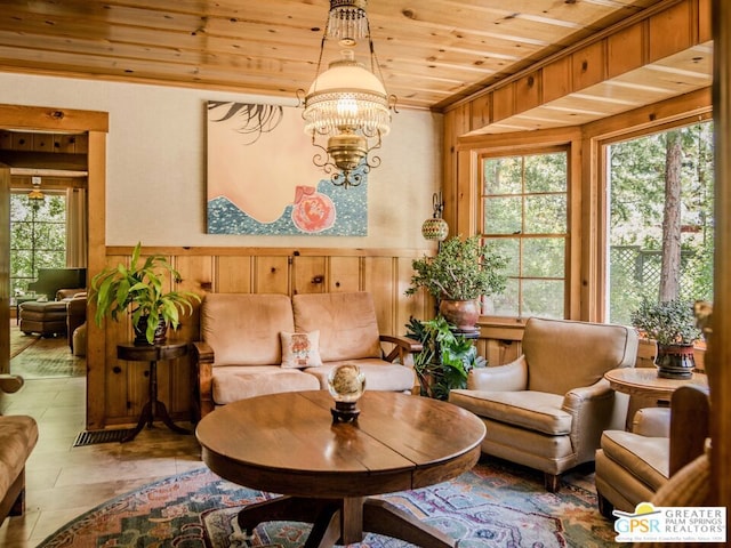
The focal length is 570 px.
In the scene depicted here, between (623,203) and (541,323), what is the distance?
1052 millimetres

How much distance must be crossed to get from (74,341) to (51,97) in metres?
3.68

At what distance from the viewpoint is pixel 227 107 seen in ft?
14.2

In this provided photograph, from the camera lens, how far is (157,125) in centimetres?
420

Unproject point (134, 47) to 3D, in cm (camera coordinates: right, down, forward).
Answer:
(-144, -142, 355)

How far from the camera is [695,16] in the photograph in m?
2.72

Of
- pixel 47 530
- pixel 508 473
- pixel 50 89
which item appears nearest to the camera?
pixel 47 530

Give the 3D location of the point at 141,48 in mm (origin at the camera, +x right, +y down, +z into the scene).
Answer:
(-1409, -1416, 3572)

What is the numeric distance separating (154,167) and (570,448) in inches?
132

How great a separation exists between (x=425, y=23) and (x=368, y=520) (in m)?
2.58

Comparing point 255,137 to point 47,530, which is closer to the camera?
point 47,530

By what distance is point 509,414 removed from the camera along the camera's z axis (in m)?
3.11

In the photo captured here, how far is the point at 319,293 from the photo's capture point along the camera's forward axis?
4492mm

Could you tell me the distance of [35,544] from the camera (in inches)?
91.6

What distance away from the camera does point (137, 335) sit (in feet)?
12.6

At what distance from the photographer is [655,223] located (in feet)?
12.1

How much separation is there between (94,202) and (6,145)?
2.84 m

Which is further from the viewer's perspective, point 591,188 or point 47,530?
point 591,188

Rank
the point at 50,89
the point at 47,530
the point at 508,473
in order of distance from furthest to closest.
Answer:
the point at 50,89, the point at 508,473, the point at 47,530

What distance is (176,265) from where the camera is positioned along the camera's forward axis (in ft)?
13.9

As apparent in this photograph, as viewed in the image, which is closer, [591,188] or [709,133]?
[709,133]

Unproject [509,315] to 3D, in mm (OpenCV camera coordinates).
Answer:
(1171, 338, 4609)

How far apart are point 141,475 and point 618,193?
141 inches
